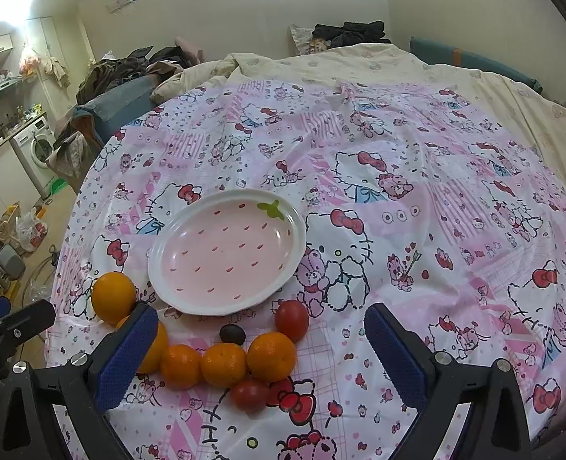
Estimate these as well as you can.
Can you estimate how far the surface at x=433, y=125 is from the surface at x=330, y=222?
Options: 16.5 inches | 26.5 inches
16.5 inches
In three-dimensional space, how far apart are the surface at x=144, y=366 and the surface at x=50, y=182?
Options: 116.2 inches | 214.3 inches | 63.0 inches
116.2 inches
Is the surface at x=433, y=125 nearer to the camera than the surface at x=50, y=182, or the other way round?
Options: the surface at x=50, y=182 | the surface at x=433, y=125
the surface at x=433, y=125
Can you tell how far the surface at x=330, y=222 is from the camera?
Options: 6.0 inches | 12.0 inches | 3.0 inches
12.0 inches
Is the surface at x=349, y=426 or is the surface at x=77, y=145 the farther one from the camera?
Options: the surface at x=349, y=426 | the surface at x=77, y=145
the surface at x=77, y=145
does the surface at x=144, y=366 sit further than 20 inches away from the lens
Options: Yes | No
No
